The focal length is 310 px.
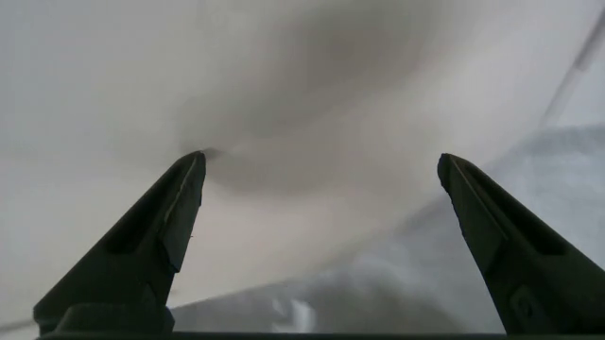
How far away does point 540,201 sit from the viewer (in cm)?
54.6

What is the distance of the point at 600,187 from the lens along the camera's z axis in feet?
1.655
